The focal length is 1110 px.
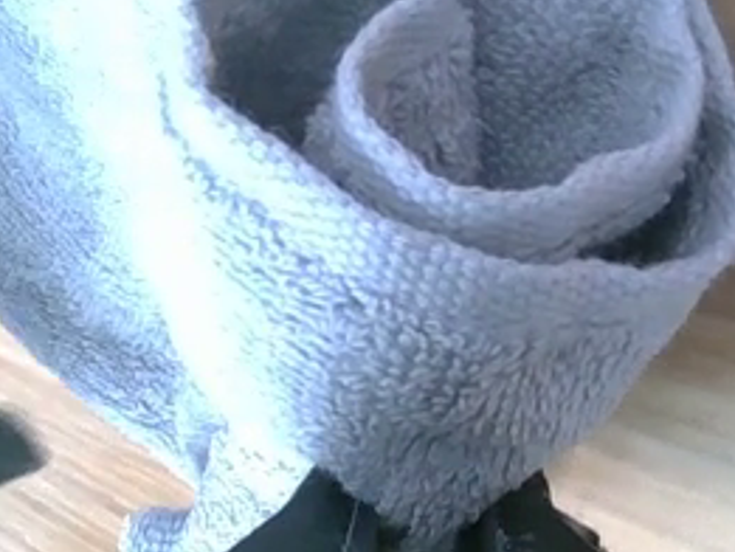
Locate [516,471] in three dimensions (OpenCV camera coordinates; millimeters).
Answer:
(15, 20, 110)

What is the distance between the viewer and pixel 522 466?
0.361 ft

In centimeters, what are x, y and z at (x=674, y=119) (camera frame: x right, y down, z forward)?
(2.9, -1.5, 10.4)

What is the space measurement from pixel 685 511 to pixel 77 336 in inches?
4.21

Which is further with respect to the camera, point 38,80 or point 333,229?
point 38,80

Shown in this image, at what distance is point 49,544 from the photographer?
336mm

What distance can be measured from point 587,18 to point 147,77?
0.067 meters

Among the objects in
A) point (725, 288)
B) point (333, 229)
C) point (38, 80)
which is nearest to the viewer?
point (333, 229)

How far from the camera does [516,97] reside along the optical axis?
117 millimetres

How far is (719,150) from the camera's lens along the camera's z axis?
107 millimetres

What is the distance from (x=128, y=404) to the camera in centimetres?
19.5

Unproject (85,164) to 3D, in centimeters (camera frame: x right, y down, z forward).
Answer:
(-4.3, -1.7, 17.3)

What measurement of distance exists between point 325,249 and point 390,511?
2.8cm

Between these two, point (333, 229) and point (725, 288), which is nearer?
point (333, 229)

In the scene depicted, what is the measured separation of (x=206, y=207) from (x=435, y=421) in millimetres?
30

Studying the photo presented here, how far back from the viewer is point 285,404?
112 mm

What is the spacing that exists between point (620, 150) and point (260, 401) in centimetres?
4.5

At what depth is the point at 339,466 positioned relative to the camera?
111mm

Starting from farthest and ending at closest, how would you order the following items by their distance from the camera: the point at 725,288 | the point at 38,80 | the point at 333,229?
the point at 38,80 → the point at 725,288 → the point at 333,229

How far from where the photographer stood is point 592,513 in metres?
0.157

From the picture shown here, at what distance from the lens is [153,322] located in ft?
0.596

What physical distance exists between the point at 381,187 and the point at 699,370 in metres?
0.052

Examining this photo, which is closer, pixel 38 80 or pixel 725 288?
pixel 725 288
